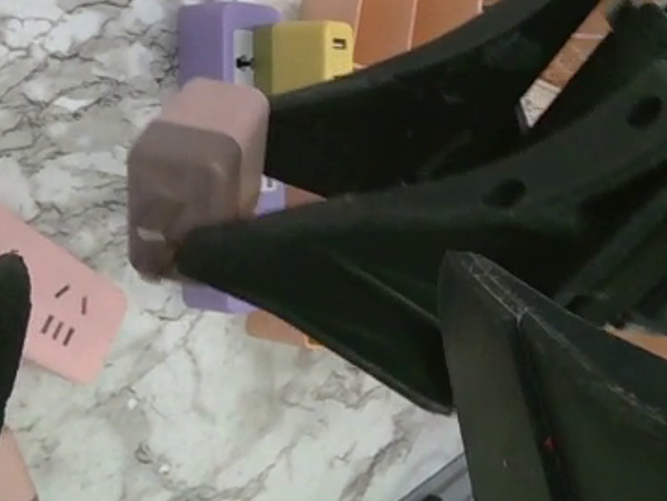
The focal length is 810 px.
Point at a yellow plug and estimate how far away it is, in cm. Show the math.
Position in the image: (301, 47)
Edge pixels: (256, 57), (351, 57)
Apparent size = 351 − 256 = 95 px
Actual size ≈ 4.8 cm
Depth = focal length × actual size / apparent size = 810 × 4.8 / 95 = 40.9 cm
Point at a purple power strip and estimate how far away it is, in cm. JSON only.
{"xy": [217, 25], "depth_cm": 39.7}
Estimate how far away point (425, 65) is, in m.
0.226
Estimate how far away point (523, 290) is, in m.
0.120
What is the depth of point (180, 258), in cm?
19.9
